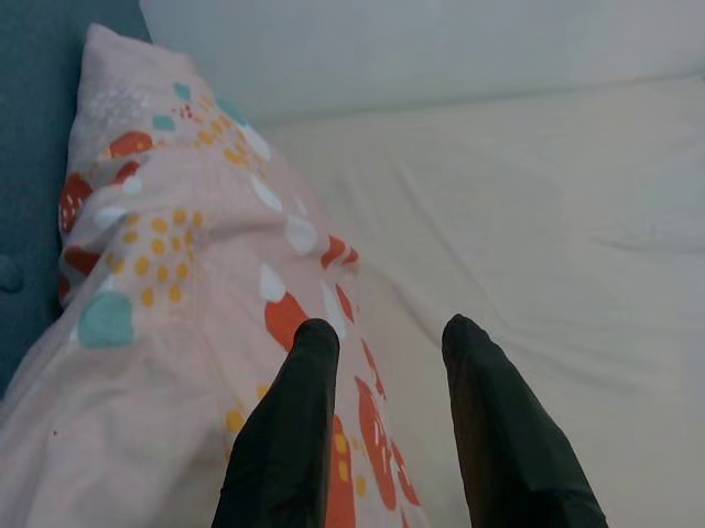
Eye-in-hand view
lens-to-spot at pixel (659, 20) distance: 946 millimeters
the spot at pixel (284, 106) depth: 898 millimeters
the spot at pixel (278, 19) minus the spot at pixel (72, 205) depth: 481 millimeters
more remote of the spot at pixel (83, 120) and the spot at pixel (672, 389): the spot at pixel (672, 389)
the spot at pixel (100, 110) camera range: 344 millimeters
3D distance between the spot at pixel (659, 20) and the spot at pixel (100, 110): 1082 millimeters
